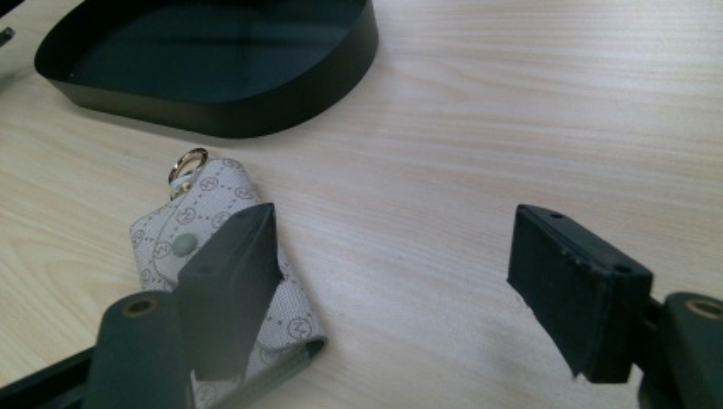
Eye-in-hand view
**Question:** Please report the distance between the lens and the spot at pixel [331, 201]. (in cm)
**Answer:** About 18.5 cm

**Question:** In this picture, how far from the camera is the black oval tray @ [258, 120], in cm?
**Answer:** About 21.3 cm

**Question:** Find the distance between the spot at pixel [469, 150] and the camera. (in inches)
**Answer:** About 7.2 in

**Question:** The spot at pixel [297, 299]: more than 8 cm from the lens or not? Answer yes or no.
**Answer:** Yes

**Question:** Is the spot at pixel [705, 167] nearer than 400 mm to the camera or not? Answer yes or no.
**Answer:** Yes

